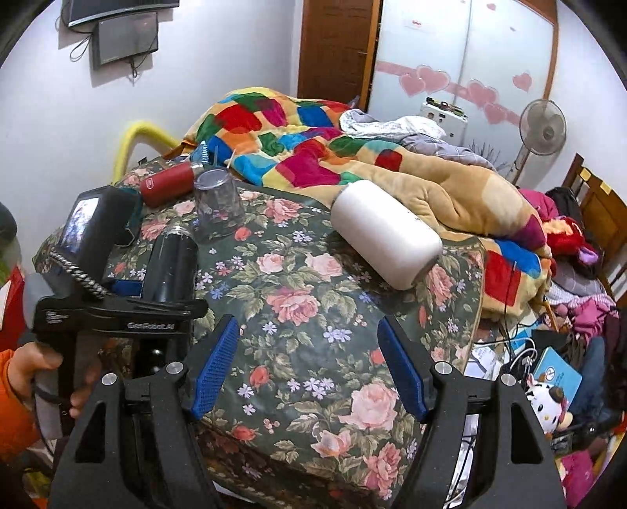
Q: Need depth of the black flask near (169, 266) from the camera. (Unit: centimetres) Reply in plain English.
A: Approximately 22.4cm.
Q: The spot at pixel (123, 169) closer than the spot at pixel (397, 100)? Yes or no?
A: Yes.
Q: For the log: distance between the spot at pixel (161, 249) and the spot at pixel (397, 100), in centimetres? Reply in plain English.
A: Looks like 210.7cm.
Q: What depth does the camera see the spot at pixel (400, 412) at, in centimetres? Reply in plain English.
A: Its depth is about 19.8cm.
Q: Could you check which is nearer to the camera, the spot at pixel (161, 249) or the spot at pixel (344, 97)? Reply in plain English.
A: Looks like the spot at pixel (161, 249).
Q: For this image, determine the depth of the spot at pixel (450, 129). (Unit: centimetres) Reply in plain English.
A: The spot at pixel (450, 129) sits about 129.5cm away.
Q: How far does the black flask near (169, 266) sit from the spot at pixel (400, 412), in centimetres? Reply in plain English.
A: Around 28.2cm, point to point.
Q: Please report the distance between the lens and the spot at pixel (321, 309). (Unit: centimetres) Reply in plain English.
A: Estimated at 27.2cm.
